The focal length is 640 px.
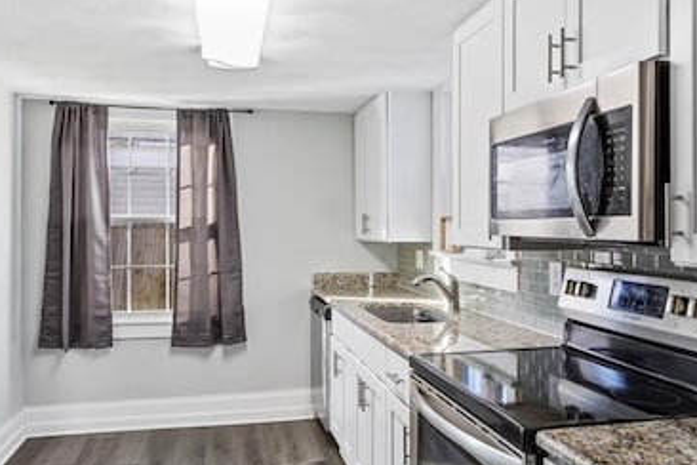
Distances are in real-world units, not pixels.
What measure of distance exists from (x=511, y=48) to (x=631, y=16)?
61 cm

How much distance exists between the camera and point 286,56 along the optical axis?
10.0ft

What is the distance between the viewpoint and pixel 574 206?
147 cm

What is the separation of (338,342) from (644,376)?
6.74ft

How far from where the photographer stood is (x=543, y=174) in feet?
5.65

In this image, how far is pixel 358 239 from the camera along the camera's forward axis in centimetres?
464

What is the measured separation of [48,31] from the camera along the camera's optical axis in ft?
8.91

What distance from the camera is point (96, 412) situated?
431 cm

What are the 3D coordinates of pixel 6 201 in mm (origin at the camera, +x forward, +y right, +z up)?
(3928, -2070, 189)

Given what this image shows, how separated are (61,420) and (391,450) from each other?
2.75m

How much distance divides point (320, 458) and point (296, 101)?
2256 mm

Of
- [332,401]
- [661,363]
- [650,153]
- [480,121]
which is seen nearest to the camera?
[650,153]

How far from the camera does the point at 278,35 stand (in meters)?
2.72

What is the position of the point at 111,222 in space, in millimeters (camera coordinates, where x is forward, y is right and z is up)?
(4410, -1620, 70)

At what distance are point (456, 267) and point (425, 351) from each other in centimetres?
111

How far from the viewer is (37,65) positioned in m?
3.32

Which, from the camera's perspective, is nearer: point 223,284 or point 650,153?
point 650,153

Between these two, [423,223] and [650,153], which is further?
[423,223]

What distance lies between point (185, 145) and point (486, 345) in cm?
281

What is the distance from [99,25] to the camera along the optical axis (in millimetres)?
2612

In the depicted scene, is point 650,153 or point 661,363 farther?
point 661,363

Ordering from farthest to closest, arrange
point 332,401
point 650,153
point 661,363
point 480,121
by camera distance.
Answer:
point 332,401 > point 480,121 > point 661,363 > point 650,153

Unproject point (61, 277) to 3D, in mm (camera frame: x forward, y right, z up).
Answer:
(4207, -1866, -294)
